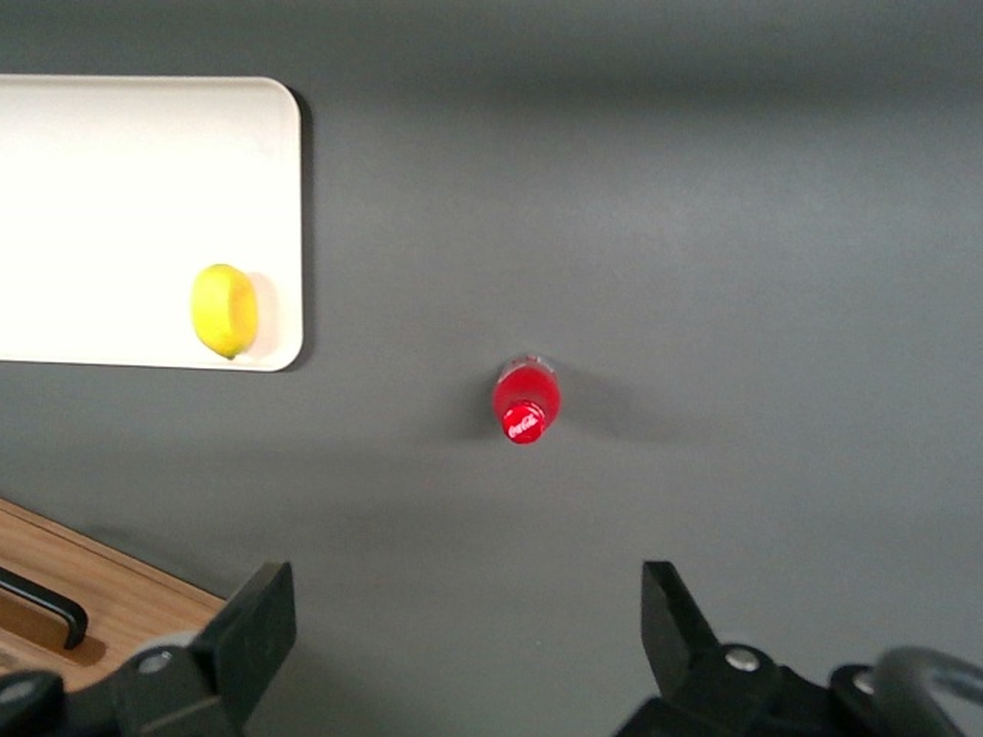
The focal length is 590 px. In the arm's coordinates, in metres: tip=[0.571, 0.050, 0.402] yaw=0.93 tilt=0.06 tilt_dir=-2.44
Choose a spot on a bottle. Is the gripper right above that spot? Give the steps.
Bottle: at (527, 399)
Going straight down, the gripper lands at: (507, 409)
Error right in the image ≈ 0.013 m
Error up in the image ≈ 0.004 m
Image right, in the arm's axes = (cos(yaw), sin(yaw)) = (cos(0.93), sin(0.93)) = (0.598, 0.802)
Image up, in the arm's axes = (-sin(yaw), cos(yaw)) = (-0.802, 0.598)
Move = error right * image right + error up * image up = 0.013 * (0.598, 0.802) + 0.004 * (-0.802, 0.598) = (0.005, 0.013) m
Goal = tip + move = (0.571, 0.050) + (0.005, 0.013) = (0.576, 0.063) m
Length of the move = sqrt(0.005^2 + 0.013^2) = 0.014 m
Lined up (within 0.02 m)? 0.014 < 0.02, so yes
